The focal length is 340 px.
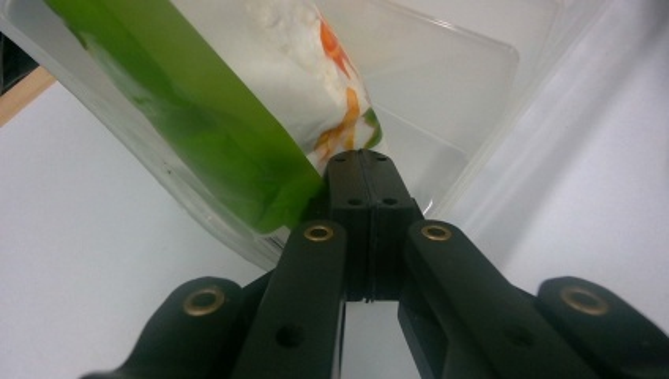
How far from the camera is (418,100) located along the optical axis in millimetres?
175

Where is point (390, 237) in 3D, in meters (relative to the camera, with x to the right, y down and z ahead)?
(0.014, 0.012, 0.084)

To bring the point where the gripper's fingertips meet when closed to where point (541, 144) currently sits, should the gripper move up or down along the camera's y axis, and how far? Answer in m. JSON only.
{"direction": "up", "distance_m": 0.022}

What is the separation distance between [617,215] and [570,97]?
6.1 centimetres

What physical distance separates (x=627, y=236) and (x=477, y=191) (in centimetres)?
5.6

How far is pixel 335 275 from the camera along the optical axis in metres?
0.06

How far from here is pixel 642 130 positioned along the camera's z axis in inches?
5.88

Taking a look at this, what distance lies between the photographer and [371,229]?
0.08 meters

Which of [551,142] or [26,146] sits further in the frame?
[26,146]

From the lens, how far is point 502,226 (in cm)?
14.0

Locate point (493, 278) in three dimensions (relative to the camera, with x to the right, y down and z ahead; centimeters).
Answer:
(2.9, 1.6, 6.3)

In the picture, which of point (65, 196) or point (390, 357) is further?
point (65, 196)

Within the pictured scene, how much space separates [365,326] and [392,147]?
81 millimetres

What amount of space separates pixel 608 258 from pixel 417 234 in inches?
3.99

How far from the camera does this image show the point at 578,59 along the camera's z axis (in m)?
0.17

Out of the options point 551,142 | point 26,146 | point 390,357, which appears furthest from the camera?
point 26,146

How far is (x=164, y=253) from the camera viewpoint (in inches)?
6.33

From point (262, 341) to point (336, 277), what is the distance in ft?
0.06

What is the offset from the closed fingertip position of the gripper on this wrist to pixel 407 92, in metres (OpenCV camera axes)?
(0.028, -0.053, 0.066)

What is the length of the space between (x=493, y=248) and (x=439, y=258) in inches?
3.18

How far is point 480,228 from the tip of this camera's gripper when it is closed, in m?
0.06

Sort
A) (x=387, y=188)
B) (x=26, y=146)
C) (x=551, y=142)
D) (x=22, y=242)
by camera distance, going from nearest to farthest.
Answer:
(x=387, y=188)
(x=551, y=142)
(x=22, y=242)
(x=26, y=146)

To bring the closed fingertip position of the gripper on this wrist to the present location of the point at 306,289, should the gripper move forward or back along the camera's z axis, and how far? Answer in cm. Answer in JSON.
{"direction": "back", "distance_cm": 5.1}

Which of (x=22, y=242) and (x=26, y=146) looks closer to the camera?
(x=22, y=242)

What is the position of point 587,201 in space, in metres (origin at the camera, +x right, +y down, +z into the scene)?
(0.104, 0.005, 0.139)

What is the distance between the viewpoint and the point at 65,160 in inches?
7.84

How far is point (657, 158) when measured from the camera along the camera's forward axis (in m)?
0.14
